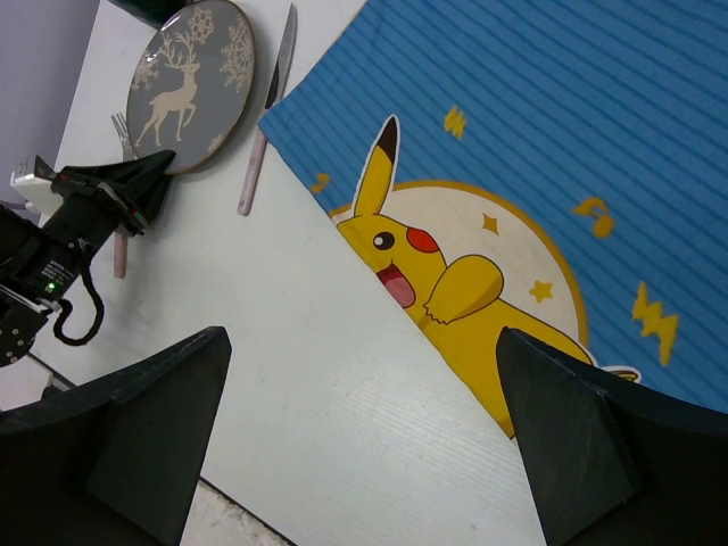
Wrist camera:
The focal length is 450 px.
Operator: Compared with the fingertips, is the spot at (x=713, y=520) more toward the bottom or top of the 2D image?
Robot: Bottom.
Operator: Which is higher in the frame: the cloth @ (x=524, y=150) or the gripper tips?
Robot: The cloth @ (x=524, y=150).
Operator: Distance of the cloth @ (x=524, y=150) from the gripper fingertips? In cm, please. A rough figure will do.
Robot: Approximately 26 centimeters.
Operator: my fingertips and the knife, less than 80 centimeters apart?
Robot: Yep.
